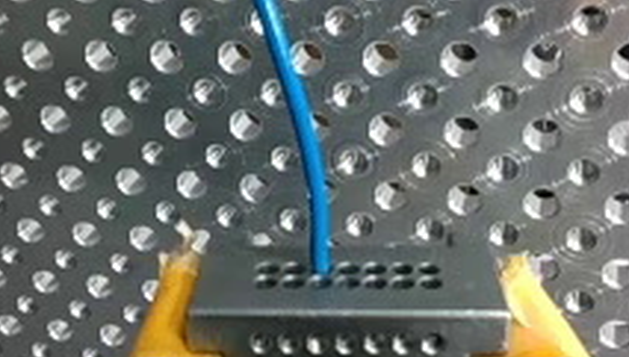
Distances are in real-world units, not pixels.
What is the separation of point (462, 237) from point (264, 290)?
0.12 m

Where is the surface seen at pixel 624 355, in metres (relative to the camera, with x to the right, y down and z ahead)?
(0.086, 0.049, 0.246)

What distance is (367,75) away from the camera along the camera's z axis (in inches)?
8.95

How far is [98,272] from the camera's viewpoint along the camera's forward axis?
289 mm

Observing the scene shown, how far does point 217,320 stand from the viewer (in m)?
0.12

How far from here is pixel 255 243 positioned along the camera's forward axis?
26.5cm

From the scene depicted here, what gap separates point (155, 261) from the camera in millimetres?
280

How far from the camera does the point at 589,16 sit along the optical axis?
8.08 inches

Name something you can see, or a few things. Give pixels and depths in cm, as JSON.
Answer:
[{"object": "grey connector", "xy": [349, 302], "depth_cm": 12.4}]

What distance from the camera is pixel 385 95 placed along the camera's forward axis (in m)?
0.23

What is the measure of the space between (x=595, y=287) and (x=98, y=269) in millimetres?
153

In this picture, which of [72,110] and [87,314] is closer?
[72,110]

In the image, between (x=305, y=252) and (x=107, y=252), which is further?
(x=107, y=252)

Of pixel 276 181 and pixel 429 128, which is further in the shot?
pixel 276 181

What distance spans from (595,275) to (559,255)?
1.1 centimetres

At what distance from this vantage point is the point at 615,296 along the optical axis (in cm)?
23.8

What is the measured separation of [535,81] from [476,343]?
0.355ft

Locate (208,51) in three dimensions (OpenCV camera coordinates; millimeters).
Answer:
(-28, -34, 237)
